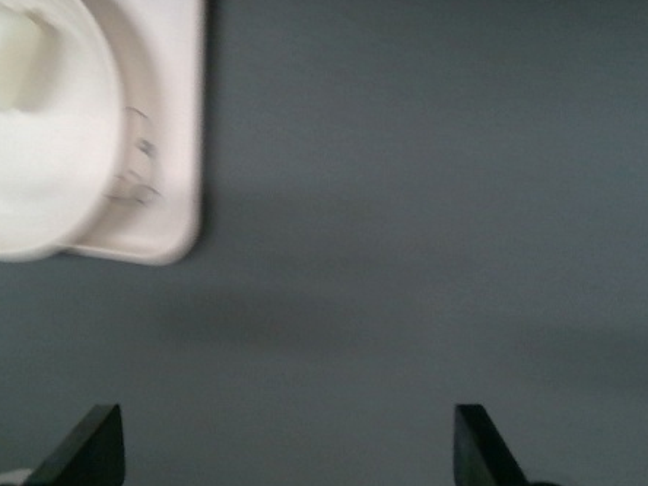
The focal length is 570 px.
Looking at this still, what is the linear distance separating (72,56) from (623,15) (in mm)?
331

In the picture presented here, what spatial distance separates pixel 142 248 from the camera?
0.38m

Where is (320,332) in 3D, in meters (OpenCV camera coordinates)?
(-0.003, 0.059, 0.380)

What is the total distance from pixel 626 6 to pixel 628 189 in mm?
100

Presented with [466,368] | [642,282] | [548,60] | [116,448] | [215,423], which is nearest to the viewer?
[116,448]

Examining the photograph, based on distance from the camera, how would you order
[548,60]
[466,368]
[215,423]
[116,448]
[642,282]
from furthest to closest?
[215,423] → [466,368] → [642,282] → [548,60] → [116,448]

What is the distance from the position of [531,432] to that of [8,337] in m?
0.39

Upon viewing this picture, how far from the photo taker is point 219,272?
15.04 inches

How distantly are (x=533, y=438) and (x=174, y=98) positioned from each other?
31.9 centimetres

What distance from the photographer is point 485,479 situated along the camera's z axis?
119mm

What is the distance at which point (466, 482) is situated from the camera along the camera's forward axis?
0.14m

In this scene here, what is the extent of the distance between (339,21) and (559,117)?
0.14 meters

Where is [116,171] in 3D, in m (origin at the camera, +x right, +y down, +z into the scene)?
(-0.138, -0.048, 0.370)

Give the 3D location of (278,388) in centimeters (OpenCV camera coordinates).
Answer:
(-3.2, 10.2, 39.6)

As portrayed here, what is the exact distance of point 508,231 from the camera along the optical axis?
341 mm

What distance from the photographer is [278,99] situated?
346 mm

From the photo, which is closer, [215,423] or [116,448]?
[116,448]

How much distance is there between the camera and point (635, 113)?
313 millimetres

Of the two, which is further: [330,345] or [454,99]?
[330,345]

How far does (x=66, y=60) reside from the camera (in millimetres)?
361

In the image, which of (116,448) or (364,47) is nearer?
(116,448)

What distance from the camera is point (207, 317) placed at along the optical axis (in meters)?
0.39

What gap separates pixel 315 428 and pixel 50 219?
0.774 feet
